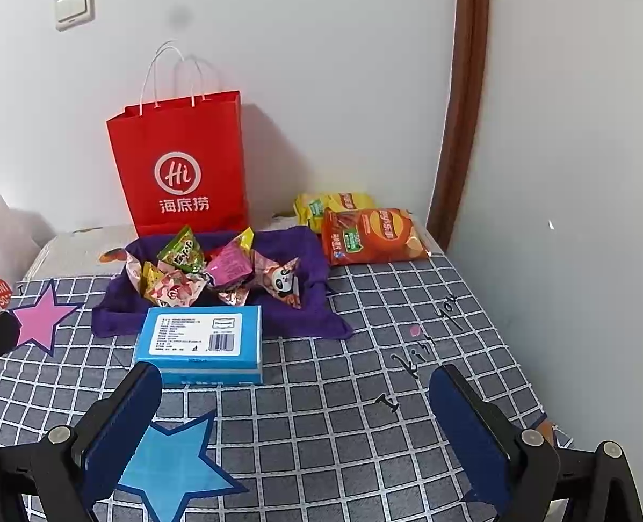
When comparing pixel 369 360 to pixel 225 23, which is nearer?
pixel 369 360

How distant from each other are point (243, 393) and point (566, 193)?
0.580 m

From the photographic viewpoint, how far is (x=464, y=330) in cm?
47.4

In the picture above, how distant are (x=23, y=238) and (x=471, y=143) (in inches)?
41.94

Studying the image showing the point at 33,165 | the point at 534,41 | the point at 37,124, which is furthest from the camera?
the point at 33,165

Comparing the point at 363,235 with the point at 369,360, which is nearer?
the point at 369,360

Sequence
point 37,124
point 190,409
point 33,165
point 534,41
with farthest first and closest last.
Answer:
1. point 33,165
2. point 37,124
3. point 534,41
4. point 190,409

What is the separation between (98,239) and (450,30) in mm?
905

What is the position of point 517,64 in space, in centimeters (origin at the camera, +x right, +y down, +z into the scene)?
(37.9, -37.5, 46.6)

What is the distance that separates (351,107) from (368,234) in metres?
0.276

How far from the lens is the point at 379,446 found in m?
0.327

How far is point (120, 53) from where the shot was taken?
452mm

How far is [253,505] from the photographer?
26.5 cm

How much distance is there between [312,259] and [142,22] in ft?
1.818

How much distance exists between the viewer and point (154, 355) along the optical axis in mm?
345

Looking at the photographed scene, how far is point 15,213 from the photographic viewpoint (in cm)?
56.1

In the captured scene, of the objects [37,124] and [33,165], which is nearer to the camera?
[37,124]

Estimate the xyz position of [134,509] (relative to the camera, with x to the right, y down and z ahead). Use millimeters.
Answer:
(-193, 263, 233)

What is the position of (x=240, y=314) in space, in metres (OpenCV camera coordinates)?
(-0.102, 0.067, 0.404)

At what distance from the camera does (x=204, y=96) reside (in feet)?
1.763

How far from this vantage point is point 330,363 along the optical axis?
42.2cm

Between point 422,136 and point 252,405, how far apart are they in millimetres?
651

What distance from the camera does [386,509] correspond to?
0.876ft
